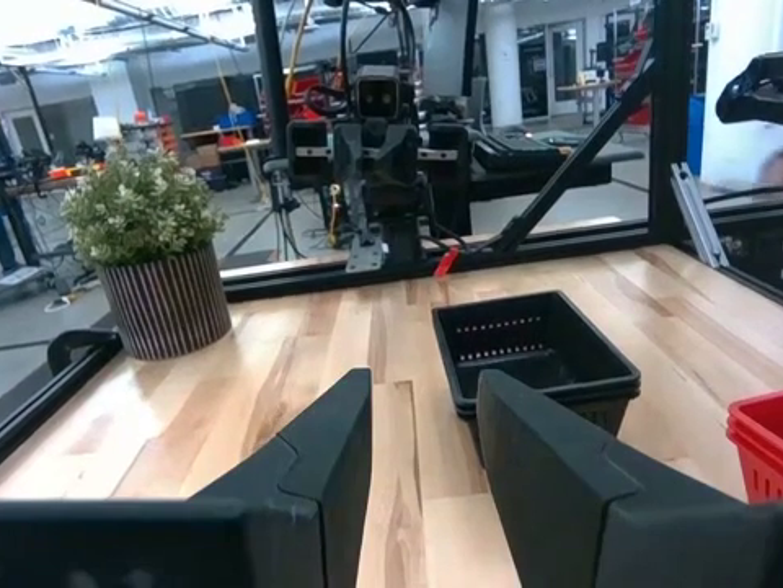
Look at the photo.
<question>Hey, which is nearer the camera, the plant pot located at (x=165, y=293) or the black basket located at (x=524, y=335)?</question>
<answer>the black basket</answer>
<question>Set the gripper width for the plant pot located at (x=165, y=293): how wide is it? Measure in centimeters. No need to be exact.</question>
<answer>11 cm</answer>
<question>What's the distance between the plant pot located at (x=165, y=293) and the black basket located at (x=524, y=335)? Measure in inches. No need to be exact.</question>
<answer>14 in</answer>
